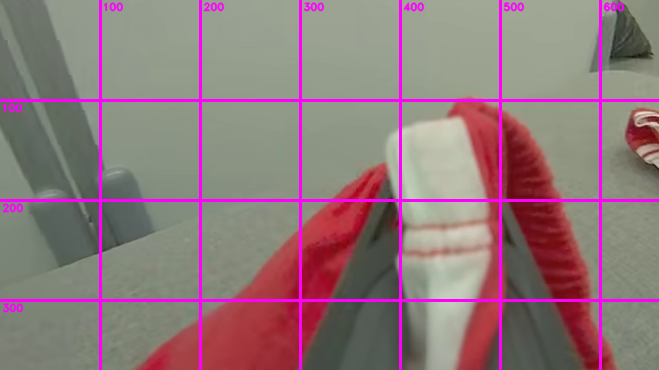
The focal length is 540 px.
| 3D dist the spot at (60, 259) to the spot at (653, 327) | 65 centimetres |
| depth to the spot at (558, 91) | 52 centimetres |
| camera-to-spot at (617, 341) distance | 28 centimetres |
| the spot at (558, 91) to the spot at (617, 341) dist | 32 centimetres |
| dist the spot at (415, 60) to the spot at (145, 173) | 42 centimetres |
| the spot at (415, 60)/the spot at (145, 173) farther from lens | the spot at (415, 60) |
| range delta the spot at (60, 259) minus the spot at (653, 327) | 42 centimetres |
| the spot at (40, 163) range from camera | 64 centimetres |
